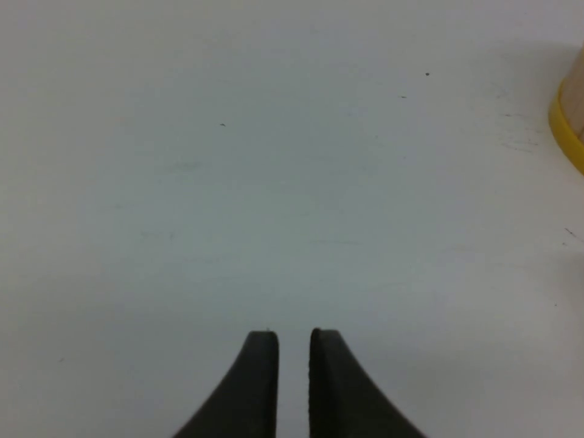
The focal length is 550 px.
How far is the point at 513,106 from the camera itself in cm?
43.3

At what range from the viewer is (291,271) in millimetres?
277

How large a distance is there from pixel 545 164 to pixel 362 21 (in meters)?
0.216

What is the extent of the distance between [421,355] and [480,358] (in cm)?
2.8

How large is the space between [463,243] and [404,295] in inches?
2.29

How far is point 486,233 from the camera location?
1.052 ft

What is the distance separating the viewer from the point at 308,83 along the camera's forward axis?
41.3 centimetres

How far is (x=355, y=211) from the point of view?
1.041 ft

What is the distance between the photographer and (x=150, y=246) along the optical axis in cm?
27.5

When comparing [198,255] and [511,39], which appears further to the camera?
[511,39]

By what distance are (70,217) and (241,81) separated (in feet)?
0.570

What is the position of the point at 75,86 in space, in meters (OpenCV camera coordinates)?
(-0.145, -0.088, 0.364)

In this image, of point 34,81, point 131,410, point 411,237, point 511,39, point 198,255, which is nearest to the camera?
point 131,410

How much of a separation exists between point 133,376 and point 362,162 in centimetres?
19.7

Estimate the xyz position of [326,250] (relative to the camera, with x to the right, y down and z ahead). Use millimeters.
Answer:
(18, 17, 291)

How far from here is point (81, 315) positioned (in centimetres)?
24.0

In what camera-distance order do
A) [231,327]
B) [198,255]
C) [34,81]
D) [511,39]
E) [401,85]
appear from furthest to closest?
1. [511,39]
2. [401,85]
3. [34,81]
4. [198,255]
5. [231,327]

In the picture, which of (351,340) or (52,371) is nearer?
(52,371)

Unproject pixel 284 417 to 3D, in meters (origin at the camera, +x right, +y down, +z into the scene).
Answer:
(-0.003, 0.080, 0.220)

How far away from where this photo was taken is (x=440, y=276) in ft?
0.952

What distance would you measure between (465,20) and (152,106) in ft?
1.091

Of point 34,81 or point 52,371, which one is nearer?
point 52,371

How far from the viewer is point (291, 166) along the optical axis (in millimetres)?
338
